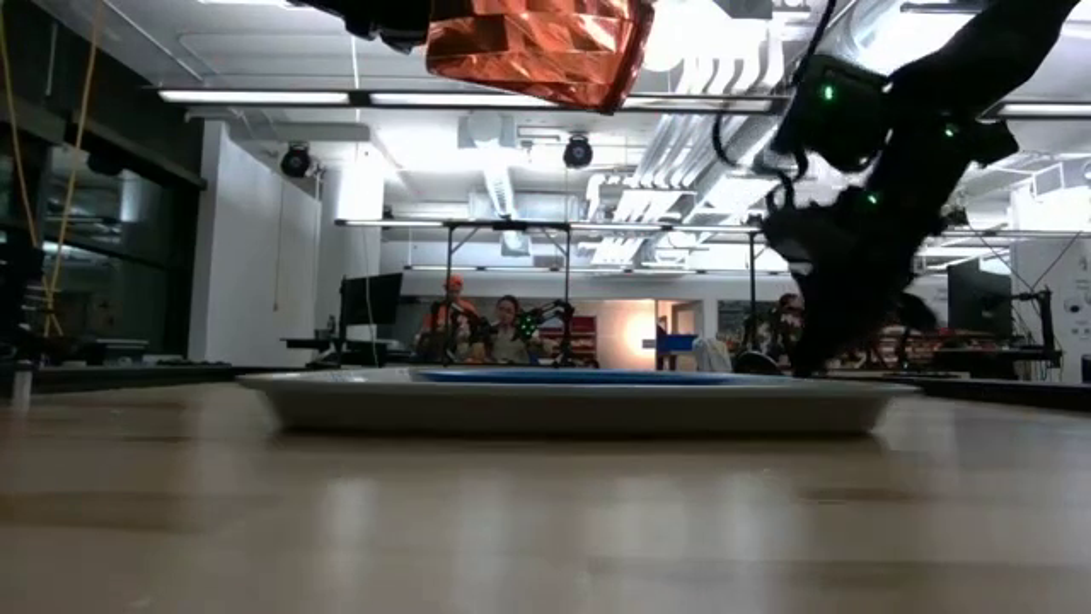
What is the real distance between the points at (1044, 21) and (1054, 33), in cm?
1.2
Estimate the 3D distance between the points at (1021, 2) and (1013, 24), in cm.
2.4
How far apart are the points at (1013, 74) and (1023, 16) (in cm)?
4.2
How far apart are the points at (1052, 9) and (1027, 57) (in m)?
0.049
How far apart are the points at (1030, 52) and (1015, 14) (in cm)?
2.9
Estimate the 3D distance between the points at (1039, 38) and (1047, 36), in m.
0.005
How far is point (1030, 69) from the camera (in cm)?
37.7
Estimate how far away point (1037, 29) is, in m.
0.378
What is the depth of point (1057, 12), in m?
0.389
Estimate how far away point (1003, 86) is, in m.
0.379
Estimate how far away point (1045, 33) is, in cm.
37.7
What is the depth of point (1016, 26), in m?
0.381
